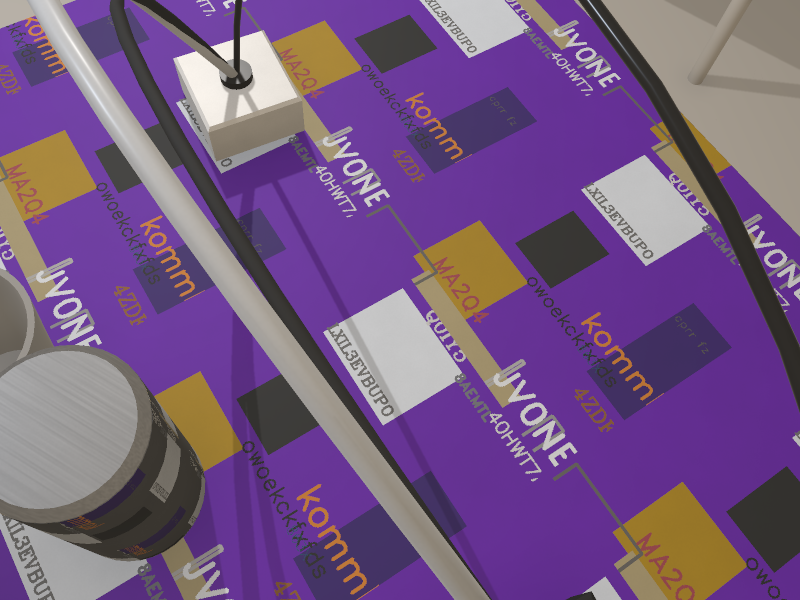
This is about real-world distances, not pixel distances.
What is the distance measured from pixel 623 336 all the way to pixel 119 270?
29.1 cm

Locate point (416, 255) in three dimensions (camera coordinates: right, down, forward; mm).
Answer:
(10, -26, 449)

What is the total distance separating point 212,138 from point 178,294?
0.311 ft

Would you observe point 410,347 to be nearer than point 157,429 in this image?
No

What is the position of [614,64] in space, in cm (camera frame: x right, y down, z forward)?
(14.8, -16.2, 52.2)

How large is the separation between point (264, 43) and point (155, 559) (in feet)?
0.999

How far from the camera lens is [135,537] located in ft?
1.049

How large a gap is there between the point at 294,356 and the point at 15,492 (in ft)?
0.563

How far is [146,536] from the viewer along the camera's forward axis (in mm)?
328

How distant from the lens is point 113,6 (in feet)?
0.867

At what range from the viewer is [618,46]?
0.154 metres

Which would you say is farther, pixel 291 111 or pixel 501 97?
pixel 501 97

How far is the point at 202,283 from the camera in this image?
17.03 inches

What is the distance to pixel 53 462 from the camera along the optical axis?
266mm

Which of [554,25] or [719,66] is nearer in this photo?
[554,25]

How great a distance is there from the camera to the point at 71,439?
0.269 meters

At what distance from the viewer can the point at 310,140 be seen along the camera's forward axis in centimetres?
48.0
